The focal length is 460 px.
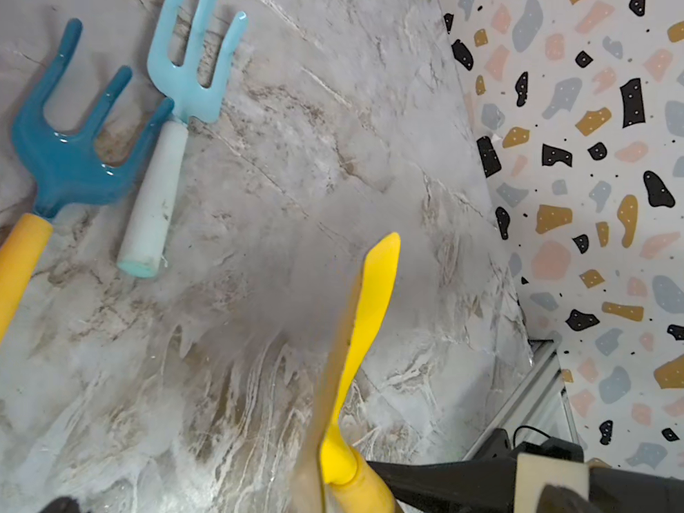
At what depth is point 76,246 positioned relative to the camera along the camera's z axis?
0.906 feet

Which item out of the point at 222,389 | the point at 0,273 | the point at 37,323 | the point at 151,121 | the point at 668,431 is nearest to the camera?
the point at 0,273

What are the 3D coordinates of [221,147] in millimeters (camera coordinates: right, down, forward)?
(-96, -80, 361)

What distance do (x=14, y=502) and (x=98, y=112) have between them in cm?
21.7

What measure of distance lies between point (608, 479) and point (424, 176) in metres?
0.441

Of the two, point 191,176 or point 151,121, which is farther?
point 191,176

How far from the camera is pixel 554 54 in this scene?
2.091 feet

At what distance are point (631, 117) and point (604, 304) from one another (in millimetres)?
243

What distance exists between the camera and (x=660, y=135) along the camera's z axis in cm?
59.3

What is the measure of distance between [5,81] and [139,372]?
182mm

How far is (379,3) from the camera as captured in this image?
21.12 inches

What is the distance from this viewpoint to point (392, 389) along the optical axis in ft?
1.537

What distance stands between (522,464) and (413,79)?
467 millimetres

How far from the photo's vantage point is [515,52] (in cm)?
66.4

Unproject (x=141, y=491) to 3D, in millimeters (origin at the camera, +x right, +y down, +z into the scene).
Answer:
(-127, 138, 286)

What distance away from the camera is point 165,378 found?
0.306 m

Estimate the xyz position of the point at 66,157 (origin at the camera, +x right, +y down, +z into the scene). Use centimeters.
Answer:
(-16.7, -5.6, 27.0)

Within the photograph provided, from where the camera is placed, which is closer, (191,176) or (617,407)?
(191,176)

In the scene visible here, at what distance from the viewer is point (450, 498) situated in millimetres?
220

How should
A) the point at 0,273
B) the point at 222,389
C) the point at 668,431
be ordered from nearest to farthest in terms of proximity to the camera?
1. the point at 0,273
2. the point at 222,389
3. the point at 668,431

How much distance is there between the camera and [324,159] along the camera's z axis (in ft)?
1.447

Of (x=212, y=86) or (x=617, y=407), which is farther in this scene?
(x=617, y=407)

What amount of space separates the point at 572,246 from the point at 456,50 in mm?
322
